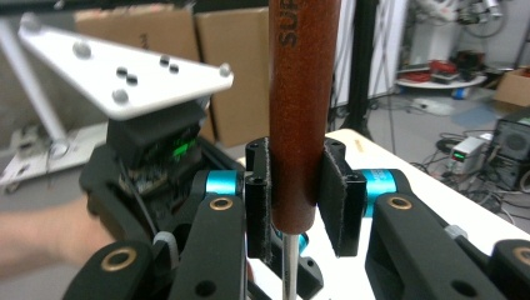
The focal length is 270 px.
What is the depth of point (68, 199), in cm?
165.3
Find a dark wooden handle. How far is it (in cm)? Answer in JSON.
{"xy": [303, 20], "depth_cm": 7.0}
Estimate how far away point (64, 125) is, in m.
2.355
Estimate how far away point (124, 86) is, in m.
0.108
